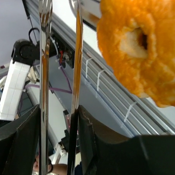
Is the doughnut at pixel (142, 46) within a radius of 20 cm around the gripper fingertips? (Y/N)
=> Y.
